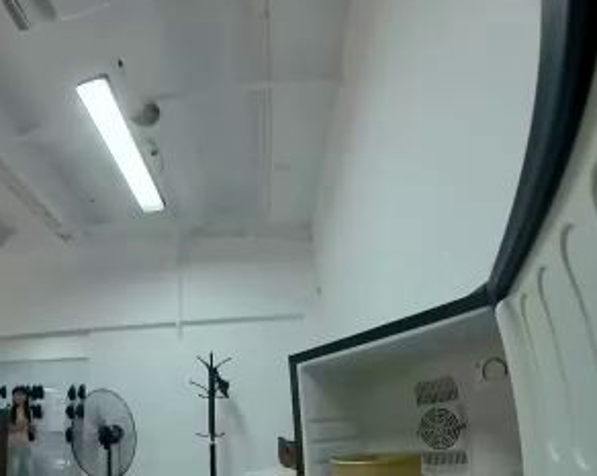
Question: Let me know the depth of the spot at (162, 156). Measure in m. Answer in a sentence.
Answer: The spot at (162, 156) is at a depth of 2.56 m.

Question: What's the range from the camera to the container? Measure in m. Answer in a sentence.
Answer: The estimated depth of the container from the camera is 0.40 m.

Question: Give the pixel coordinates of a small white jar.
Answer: I don't see the small white jar anywhere in the frame.

